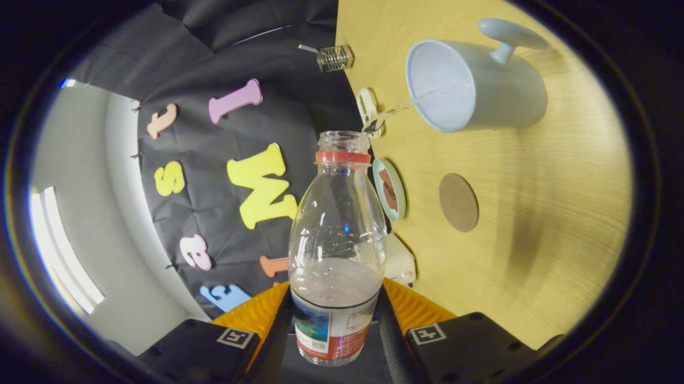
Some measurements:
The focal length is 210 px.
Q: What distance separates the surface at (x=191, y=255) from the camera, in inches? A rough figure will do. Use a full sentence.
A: The surface at (x=191, y=255) is at a depth of 38 inches.
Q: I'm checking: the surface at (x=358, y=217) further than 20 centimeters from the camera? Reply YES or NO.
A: NO
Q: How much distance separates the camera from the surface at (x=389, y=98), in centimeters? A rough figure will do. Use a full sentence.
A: The distance from the camera to the surface at (x=389, y=98) is 43 centimeters.
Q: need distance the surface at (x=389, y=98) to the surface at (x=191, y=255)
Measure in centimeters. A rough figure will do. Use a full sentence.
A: In the real scene, the surface at (x=389, y=98) and the surface at (x=191, y=255) are separated by 137 centimeters, point to point.
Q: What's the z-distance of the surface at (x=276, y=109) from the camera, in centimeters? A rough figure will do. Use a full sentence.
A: The z-distance from the camera to the surface at (x=276, y=109) is 79 centimeters.
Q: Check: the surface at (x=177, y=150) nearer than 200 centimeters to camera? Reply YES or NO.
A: YES
